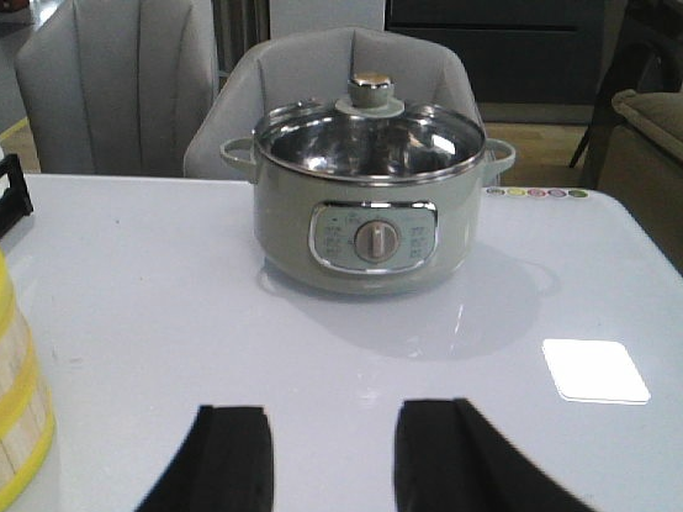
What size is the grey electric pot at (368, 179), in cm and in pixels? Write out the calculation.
True size: about 24.9 cm
Edge pixels: (253, 133), (469, 243)
Size in the image = sqrt((469 - 253)^2 + (243 - 133)^2) = 242 px
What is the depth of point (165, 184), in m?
0.852
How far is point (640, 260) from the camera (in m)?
0.703
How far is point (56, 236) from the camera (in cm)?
72.5
